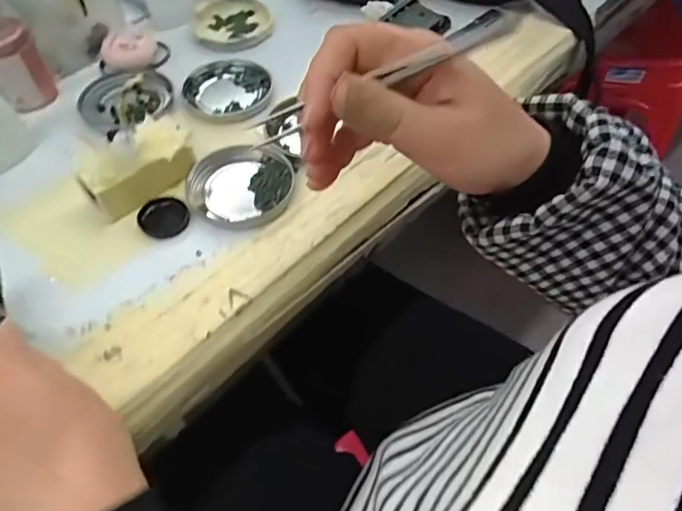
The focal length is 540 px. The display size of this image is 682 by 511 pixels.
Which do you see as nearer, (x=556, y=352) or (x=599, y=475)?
(x=599, y=475)

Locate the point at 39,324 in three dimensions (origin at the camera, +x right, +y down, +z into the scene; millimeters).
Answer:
(-192, 44, 344)

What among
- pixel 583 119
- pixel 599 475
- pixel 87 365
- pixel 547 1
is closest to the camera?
pixel 599 475

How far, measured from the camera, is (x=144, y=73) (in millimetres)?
486

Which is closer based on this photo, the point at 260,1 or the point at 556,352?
the point at 556,352

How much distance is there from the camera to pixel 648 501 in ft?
0.52

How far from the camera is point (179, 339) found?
0.34 metres

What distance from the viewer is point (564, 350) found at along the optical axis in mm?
225

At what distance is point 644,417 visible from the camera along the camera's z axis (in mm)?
179

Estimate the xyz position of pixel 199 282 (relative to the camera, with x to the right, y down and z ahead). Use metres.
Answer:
(-0.095, 0.018, 0.364)

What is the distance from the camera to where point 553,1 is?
540mm

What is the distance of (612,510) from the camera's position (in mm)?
162

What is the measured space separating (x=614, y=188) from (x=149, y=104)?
0.39m

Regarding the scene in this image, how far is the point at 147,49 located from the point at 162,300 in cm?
26.8

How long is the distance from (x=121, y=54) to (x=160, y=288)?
25.4cm

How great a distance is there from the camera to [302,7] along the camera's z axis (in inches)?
22.82

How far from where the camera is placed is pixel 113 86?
0.49 meters

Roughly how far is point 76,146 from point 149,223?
123 mm

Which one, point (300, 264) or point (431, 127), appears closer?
point (431, 127)

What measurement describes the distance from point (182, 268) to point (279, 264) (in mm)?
66

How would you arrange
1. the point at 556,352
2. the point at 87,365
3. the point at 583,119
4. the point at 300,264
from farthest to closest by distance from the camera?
the point at 300,264
the point at 87,365
the point at 583,119
the point at 556,352

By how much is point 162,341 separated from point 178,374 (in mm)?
23

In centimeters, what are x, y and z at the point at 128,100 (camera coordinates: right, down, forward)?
(-19.1, -14.0, 48.8)
